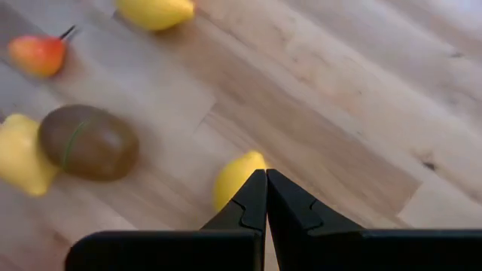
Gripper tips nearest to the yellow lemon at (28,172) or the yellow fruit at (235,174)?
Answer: yellow fruit
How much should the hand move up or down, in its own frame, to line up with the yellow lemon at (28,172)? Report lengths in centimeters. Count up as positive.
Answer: -3.0
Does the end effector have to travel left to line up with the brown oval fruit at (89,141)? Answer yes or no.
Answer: yes
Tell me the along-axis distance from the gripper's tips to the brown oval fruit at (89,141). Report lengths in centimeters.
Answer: 5.4
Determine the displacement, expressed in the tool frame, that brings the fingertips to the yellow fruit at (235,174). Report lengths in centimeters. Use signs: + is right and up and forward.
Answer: [-1.8, -2.7, 5.1]
